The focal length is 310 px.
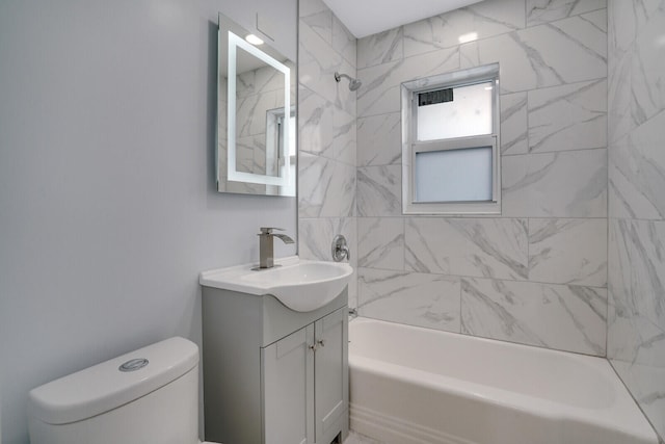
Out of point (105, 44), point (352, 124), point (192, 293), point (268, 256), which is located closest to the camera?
point (105, 44)

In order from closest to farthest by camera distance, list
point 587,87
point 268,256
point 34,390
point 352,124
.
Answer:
point 34,390
point 268,256
point 587,87
point 352,124

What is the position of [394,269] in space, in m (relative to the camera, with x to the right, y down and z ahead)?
(0.47, 0.36, 2.35)

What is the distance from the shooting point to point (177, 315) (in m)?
1.17

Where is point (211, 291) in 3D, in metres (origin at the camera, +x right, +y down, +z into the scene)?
(-0.48, 0.28, 1.23)

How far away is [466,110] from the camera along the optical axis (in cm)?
228

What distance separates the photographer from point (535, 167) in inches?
75.2

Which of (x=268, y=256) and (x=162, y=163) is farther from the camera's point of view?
(x=268, y=256)

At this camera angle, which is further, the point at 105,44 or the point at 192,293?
the point at 192,293

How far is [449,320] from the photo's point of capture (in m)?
2.16

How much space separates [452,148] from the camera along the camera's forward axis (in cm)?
229

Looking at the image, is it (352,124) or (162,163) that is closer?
(162,163)

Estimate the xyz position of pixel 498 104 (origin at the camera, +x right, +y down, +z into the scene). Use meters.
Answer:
(1.07, -0.76, 2.02)

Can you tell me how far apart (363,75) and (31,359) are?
2.49 metres

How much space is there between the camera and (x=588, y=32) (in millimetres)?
1771

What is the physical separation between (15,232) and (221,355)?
0.74 metres

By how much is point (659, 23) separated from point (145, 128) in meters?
1.88

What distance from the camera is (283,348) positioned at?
117cm

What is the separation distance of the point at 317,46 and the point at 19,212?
70.3 inches

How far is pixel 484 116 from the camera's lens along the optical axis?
2209 millimetres

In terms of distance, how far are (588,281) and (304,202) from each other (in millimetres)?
1707

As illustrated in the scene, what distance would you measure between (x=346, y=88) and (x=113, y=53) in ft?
5.42

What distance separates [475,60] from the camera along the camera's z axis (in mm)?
2076
